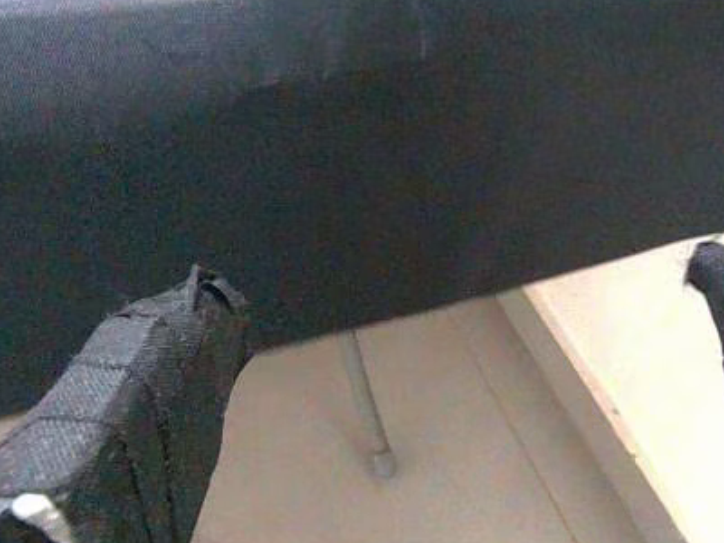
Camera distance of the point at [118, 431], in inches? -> Looks like 2.8 in.
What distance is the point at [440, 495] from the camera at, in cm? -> The depth is 82.7 cm.
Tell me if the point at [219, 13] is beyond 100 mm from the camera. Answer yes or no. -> Yes
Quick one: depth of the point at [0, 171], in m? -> I'd say 0.180 m.
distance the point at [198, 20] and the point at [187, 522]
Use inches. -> Approximately 4.9 in.
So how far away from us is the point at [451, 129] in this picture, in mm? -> About 219 mm from the camera.
